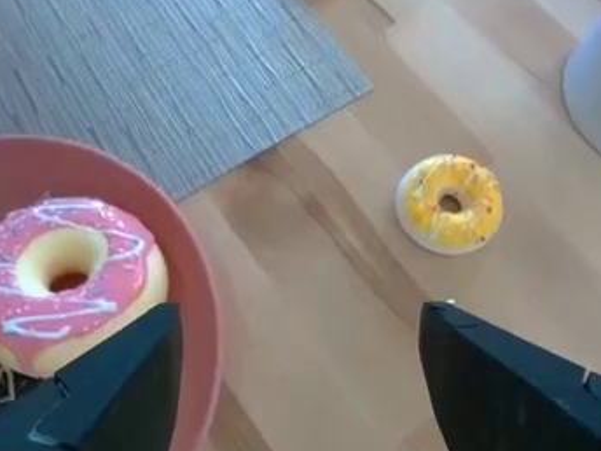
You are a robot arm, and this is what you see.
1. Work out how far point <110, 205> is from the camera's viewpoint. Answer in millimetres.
261 mm
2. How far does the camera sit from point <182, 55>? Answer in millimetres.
314 mm
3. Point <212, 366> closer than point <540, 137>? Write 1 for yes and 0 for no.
1
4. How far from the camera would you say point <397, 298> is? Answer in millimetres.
272 mm
